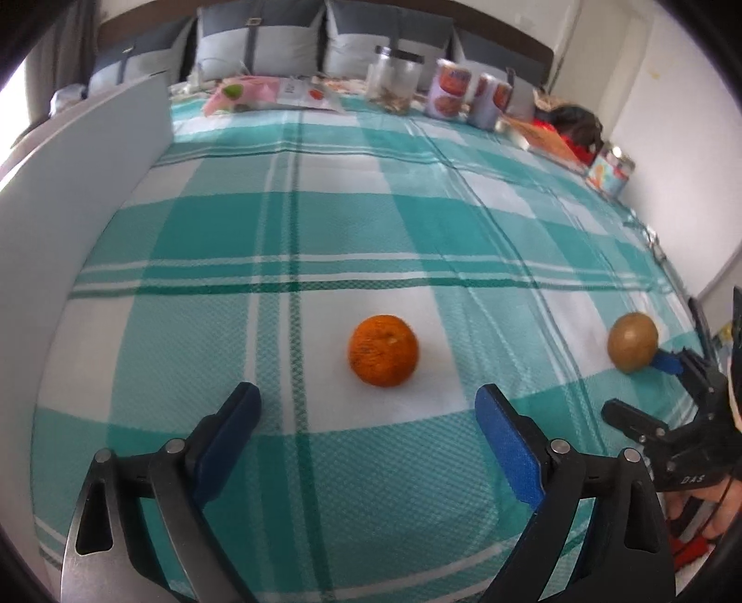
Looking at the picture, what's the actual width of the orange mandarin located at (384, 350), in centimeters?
The estimated width of the orange mandarin located at (384, 350) is 3.1 centimeters.
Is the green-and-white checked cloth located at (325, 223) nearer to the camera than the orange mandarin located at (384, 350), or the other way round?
Between the orange mandarin located at (384, 350) and the green-and-white checked cloth located at (325, 223), the lens is nearest to the orange mandarin.
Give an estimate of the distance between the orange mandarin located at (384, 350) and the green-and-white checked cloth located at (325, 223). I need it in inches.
The distance separating the orange mandarin located at (384, 350) and the green-and-white checked cloth located at (325, 223) is roughly 4.4 inches.
